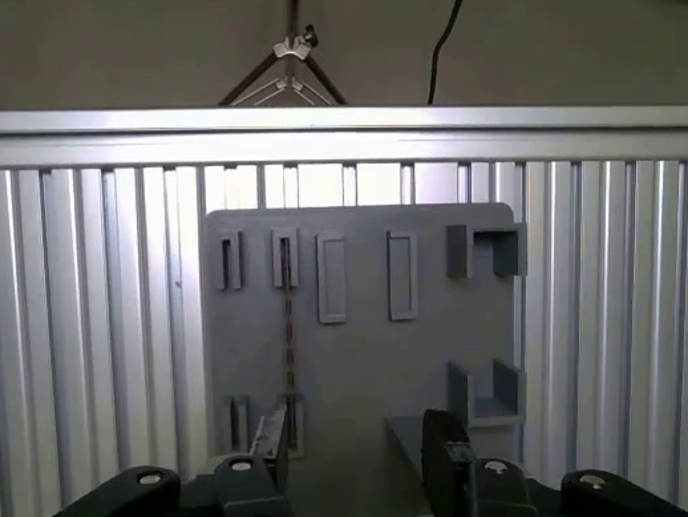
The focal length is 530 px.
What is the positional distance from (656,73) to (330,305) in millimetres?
1203

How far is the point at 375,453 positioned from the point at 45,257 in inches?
10.10

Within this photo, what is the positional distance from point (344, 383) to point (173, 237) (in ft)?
0.492

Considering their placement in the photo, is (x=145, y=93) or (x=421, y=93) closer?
(x=145, y=93)

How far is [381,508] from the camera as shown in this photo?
14.19 inches

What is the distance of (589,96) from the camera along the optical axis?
1188mm

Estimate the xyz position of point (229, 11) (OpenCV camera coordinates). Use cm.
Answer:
(-23.0, -49.3, 105.5)

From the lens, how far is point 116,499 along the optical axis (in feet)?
0.304

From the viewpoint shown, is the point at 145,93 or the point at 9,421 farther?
the point at 145,93

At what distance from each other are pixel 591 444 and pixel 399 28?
37.90 inches

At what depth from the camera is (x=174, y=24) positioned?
1.042 meters

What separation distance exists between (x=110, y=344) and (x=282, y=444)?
9.74 inches

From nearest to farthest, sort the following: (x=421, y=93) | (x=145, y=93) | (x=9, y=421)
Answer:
(x=9, y=421), (x=145, y=93), (x=421, y=93)

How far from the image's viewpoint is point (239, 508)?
8.9 centimetres

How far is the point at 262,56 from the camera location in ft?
3.495

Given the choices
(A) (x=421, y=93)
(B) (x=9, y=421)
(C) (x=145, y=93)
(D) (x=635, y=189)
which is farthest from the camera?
(A) (x=421, y=93)

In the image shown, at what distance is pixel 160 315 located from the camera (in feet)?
1.121

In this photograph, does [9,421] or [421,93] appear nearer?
[9,421]

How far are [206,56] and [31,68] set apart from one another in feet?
1.125

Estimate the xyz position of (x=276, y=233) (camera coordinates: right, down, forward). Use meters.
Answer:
(-0.041, -0.015, 0.322)

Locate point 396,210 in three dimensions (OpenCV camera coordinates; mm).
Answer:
(34, -31, 350)

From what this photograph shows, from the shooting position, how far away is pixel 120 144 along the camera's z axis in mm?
335

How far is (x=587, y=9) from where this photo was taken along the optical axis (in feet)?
3.870
